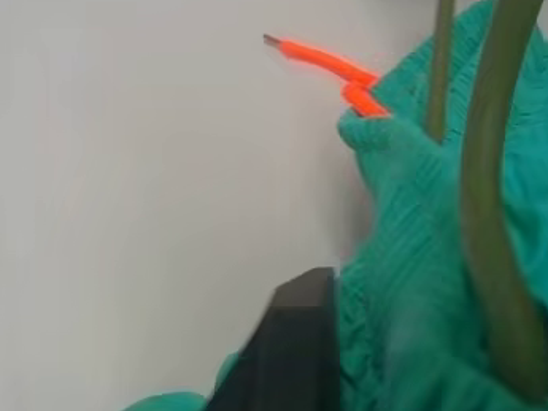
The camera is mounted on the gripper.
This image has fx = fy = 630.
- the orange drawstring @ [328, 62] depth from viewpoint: 27 cm.
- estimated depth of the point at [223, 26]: 30 cm.
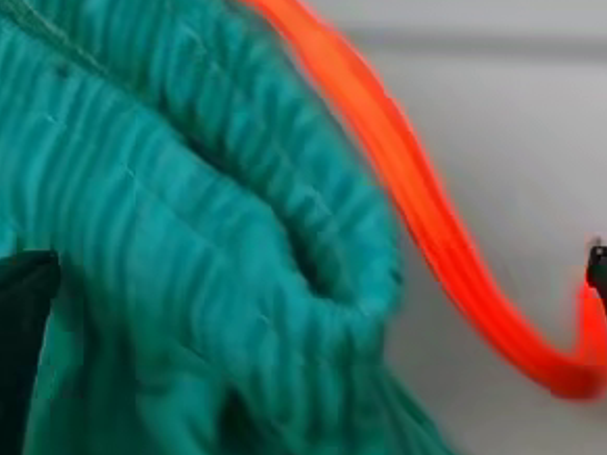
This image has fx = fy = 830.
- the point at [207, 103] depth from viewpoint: 10 cm.
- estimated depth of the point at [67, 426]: 10 cm.
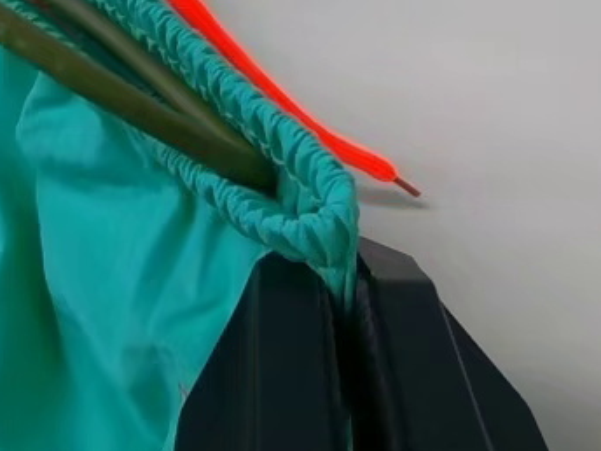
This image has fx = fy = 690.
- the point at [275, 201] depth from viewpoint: 9 cm.
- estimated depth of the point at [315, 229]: 8 cm.
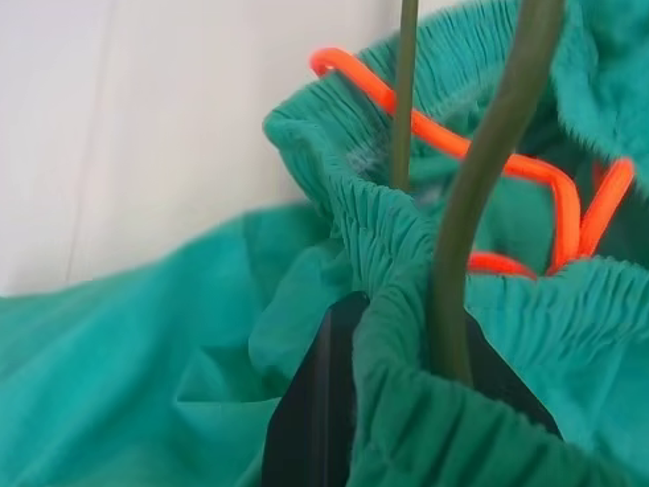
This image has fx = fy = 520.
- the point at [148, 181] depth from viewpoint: 23 cm.
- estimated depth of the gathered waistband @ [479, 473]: 6 cm.
